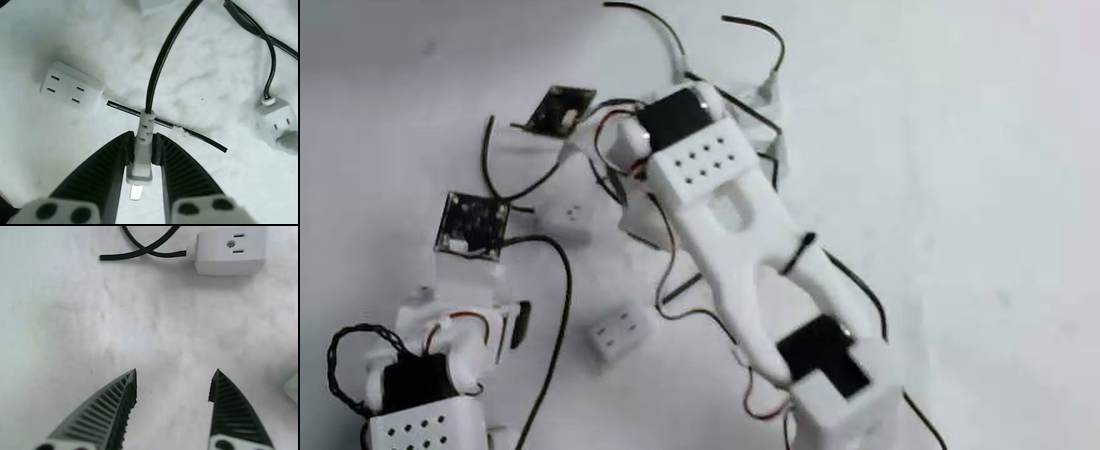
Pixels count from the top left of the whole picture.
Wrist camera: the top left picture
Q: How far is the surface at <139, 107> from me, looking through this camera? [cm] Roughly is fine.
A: roughly 21 cm
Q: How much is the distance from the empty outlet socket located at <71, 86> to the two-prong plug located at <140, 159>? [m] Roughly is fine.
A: roughly 0.11 m
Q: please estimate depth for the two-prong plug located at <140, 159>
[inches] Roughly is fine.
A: roughly 5 in
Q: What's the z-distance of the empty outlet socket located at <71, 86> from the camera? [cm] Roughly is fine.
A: roughly 19 cm
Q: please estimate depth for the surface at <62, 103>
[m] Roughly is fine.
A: roughly 0.20 m
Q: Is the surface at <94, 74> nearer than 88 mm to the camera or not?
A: nope
